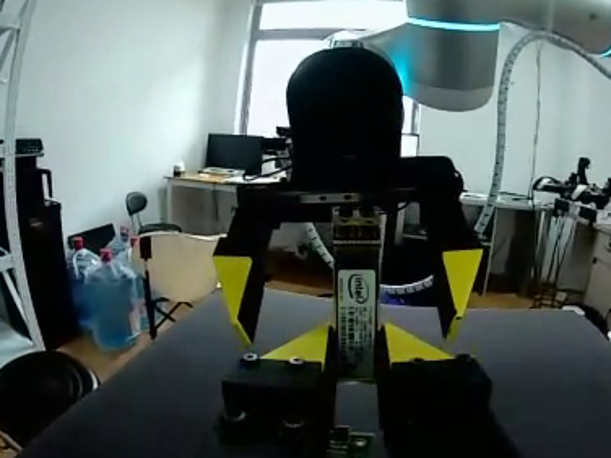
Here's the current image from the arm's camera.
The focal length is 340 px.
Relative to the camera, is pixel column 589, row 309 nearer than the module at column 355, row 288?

No

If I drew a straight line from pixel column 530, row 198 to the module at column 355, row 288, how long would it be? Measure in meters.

Around 2.73 m

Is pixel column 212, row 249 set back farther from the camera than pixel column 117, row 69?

No

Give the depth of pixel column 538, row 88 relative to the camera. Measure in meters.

Around 2.22 m

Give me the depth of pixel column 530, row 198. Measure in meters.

Around 2.22 m

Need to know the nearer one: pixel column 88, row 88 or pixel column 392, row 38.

Pixel column 392, row 38

